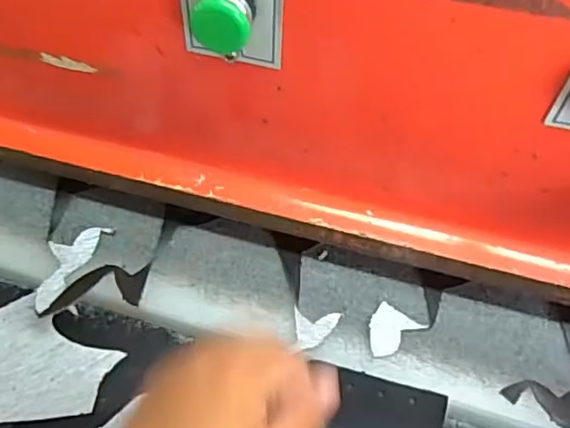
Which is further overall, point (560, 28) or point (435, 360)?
point (435, 360)

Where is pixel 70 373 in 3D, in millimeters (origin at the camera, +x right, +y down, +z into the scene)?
(-170, 126, 476)

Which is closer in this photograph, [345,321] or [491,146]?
[491,146]

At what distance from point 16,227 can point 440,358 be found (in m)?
0.359

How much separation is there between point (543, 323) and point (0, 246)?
443mm

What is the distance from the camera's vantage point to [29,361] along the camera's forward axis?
47.7cm

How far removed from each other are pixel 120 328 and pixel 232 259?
0.110 metres

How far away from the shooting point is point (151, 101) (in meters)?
0.577

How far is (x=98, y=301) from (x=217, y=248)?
4.10 inches

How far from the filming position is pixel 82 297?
0.478m

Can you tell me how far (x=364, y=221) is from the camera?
0.456 meters

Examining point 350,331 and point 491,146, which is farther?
point 350,331

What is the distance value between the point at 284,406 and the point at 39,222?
30.6 centimetres

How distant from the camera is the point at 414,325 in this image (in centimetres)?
47.7

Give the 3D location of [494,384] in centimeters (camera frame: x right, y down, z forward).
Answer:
(15.2, 12.4, 45.7)

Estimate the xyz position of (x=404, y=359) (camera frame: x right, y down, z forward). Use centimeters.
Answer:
(8.8, 10.8, 46.2)

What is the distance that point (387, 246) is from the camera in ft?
1.516

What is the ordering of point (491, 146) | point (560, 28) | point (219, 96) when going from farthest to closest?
point (219, 96)
point (491, 146)
point (560, 28)

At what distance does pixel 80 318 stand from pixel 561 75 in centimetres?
39.4

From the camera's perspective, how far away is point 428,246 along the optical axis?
45.0cm

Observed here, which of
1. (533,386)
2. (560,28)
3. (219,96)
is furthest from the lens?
(219,96)

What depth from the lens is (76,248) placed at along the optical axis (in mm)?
495

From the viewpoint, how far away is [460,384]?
0.456m
